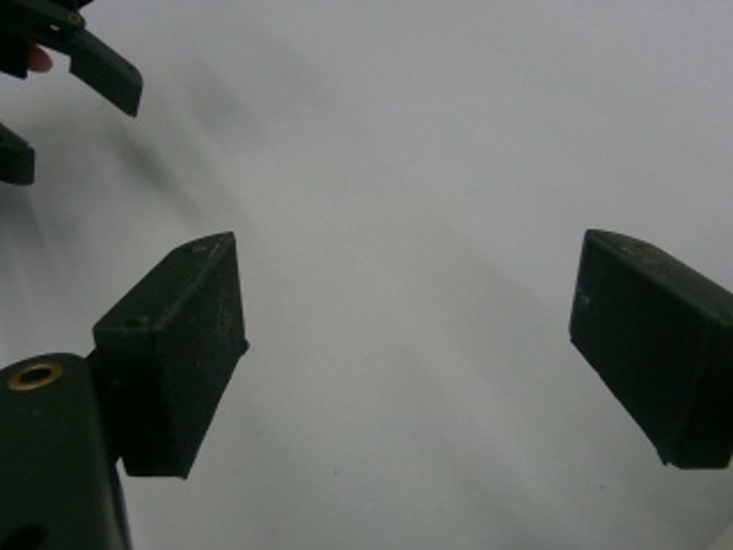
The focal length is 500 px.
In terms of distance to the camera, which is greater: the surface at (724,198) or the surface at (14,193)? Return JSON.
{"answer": "surface at (14,193)"}
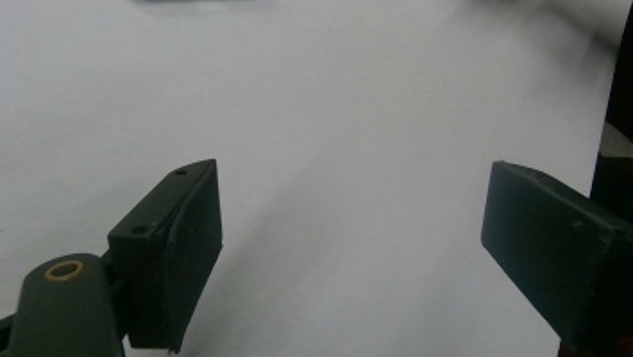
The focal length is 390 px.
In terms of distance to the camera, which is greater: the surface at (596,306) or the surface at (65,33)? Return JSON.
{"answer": "surface at (65,33)"}
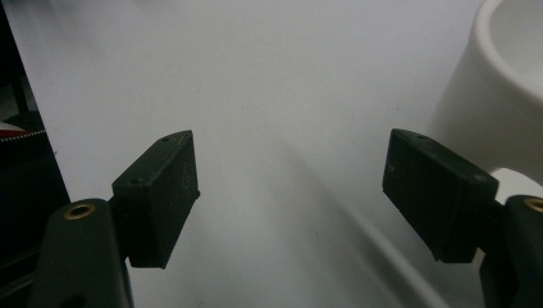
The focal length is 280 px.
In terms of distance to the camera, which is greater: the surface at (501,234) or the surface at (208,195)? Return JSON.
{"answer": "surface at (208,195)"}
